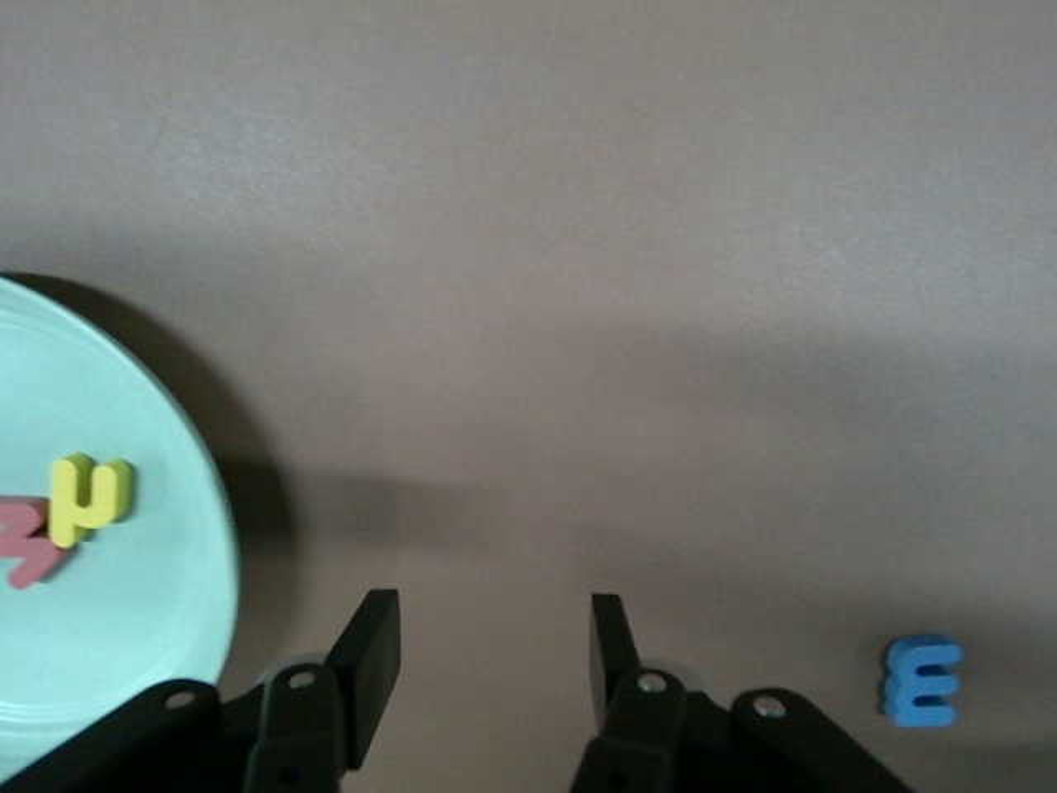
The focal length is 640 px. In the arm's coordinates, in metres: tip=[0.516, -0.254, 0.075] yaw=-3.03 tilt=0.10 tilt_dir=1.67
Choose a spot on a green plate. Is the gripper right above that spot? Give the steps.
Green plate: pixel (137, 610)
Spot straight below the gripper: (506, 526)
Offset right in the picture: about -0.144 m
Offset up in the picture: about -0.030 m
Picture right, in the arm's axes = (cos(yaw), sin(yaw)) = (cos(-3.03), sin(-3.03)) = (-0.994, -0.111)
Picture up, in the arm's axes = (-sin(yaw), cos(yaw)) = (0.111, -0.994)
Move = offset right * picture right + offset up * picture up = -0.144 * (-0.994, -0.111) + (-0.030) * (0.111, -0.994) = (0.140, 0.046) m
Target = tip + move = (0.516, -0.254) + (0.140, 0.046) = (0.656, -0.208) m
Distance to move = sqrt(0.140^2 + 0.046^2) = 0.147 m
Lined up (within 0.02 m)? 0.147 >= 0.02, so no
